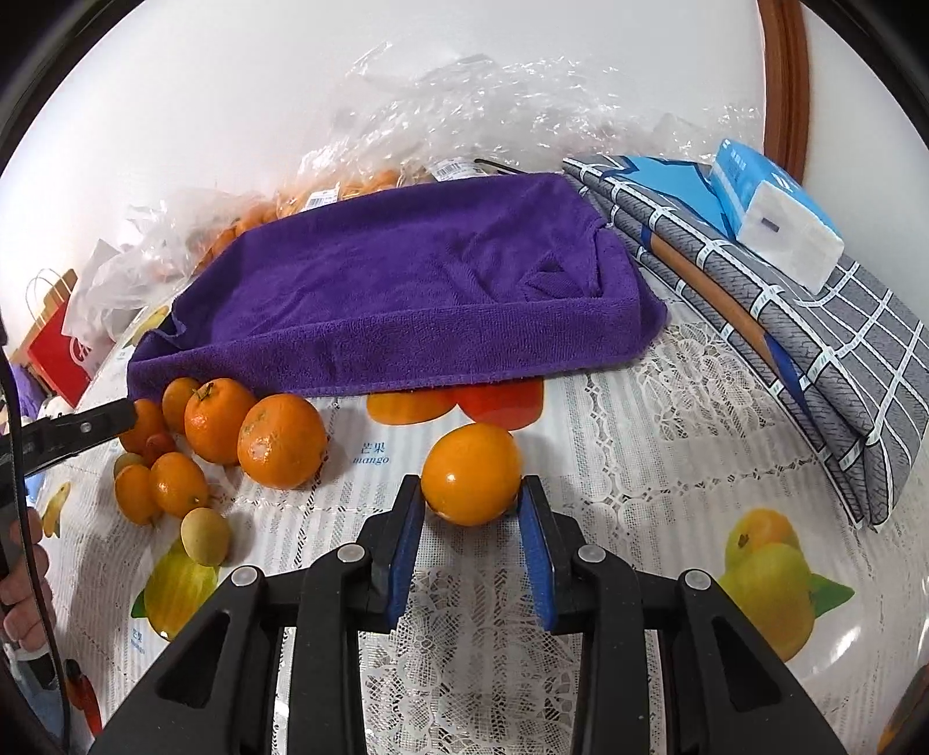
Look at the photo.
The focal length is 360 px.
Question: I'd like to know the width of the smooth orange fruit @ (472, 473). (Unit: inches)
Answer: Close to 1.2 inches.

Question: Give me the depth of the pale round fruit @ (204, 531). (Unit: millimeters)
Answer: Close to 110 millimeters.

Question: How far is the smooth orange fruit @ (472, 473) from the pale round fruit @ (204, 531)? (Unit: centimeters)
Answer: It comes to 11.6 centimeters.

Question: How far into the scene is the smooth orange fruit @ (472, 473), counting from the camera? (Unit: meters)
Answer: About 0.102 meters from the camera.

